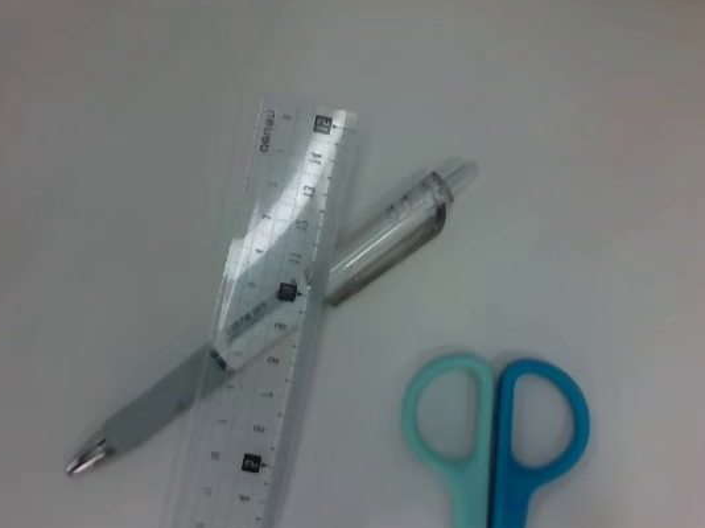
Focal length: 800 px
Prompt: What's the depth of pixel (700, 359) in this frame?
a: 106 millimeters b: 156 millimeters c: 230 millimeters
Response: c

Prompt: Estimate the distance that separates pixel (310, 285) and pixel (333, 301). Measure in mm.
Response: 9 millimeters

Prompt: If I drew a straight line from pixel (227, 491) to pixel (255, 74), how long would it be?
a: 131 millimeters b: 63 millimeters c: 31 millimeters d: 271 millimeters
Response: a

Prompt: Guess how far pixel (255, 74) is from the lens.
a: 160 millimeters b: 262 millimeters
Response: b

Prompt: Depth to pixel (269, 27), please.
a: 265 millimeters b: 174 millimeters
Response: a

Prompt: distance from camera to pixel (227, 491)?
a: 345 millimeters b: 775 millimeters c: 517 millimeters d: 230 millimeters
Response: d

